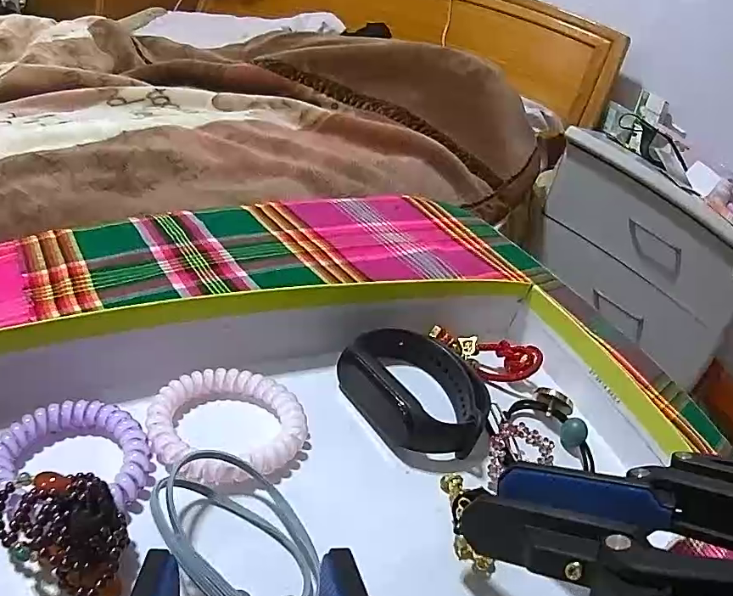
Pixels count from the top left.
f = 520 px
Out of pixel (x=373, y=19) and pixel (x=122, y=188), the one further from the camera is pixel (x=373, y=19).
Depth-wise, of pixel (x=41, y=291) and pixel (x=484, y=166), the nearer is pixel (x=41, y=291).
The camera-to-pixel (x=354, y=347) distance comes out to 20.6 centimetres.
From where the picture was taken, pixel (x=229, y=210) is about 32.9 centimetres away.
